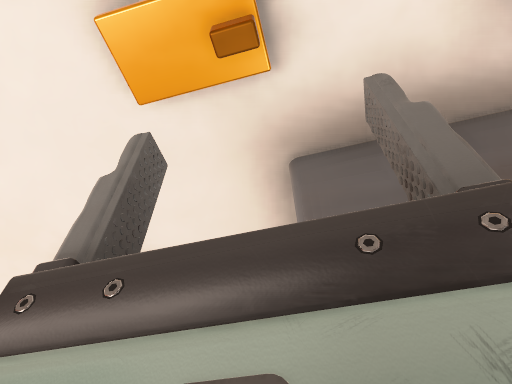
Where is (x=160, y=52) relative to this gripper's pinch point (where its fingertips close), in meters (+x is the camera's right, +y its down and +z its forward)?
(-0.057, -0.052, 0.047)

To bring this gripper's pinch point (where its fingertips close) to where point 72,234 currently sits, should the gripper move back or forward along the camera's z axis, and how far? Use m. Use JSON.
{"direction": "back", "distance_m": 0.044}

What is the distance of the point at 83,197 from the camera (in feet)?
0.959

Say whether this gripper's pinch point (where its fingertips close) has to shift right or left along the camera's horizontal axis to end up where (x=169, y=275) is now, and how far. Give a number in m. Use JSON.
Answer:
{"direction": "left", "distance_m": 0.017}

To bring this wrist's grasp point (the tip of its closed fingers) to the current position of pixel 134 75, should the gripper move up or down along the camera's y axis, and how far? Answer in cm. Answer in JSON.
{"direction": "up", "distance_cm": 4.2}

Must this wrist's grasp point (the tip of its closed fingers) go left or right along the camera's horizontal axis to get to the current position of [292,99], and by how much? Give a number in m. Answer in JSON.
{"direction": "right", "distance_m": 0.025}

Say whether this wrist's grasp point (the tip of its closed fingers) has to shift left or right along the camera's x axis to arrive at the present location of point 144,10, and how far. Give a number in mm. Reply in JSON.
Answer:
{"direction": "left", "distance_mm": 61}

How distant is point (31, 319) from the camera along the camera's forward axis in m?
0.067

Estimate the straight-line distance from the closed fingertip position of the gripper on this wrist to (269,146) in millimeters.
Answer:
112

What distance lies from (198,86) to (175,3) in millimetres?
47

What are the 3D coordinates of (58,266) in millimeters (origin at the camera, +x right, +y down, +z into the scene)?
(-54, 20, 91)

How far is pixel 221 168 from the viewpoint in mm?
274

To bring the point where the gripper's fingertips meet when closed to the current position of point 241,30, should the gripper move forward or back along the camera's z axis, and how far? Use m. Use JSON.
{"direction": "forward", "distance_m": 0.025}

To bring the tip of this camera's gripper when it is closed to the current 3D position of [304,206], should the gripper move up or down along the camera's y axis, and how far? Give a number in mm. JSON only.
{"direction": "down", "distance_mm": 40}

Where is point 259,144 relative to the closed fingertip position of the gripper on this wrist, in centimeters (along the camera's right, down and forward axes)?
(0.2, -0.7, 11.0)

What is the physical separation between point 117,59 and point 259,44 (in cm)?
8.6

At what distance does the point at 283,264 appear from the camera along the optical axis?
6.1cm

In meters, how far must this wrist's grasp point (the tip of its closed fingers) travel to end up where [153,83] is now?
0.095

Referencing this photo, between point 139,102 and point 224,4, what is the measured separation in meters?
0.081

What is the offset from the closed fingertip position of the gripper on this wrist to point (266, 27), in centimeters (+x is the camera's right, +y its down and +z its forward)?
(0.6, -7.1, 5.6)
